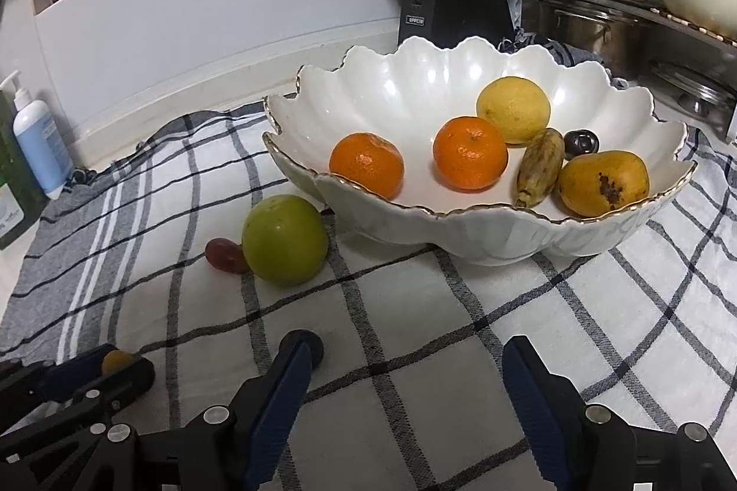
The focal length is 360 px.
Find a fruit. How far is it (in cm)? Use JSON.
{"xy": [470, 151], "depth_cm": 21.0}
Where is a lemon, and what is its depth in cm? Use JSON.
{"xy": [512, 103], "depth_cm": 24.0}
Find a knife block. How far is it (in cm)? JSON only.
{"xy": [464, 0], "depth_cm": 38.9}
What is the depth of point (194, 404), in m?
0.142
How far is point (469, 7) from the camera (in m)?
0.400
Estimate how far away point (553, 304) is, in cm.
17.5
